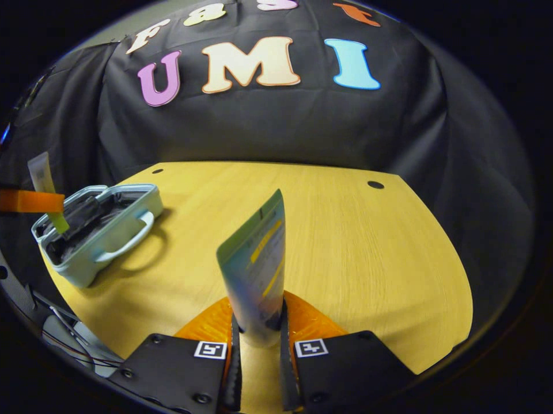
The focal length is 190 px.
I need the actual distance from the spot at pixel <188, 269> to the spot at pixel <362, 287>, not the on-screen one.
27.3 cm
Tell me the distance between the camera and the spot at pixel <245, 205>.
43.4 cm
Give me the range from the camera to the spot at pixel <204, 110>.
60.1 cm
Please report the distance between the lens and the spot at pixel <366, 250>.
29.2 cm
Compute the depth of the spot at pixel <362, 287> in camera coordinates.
22.7 cm
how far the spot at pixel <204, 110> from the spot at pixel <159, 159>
38.4 cm
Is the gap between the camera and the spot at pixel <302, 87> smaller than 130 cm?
Yes
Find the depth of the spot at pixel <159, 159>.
76.8 cm
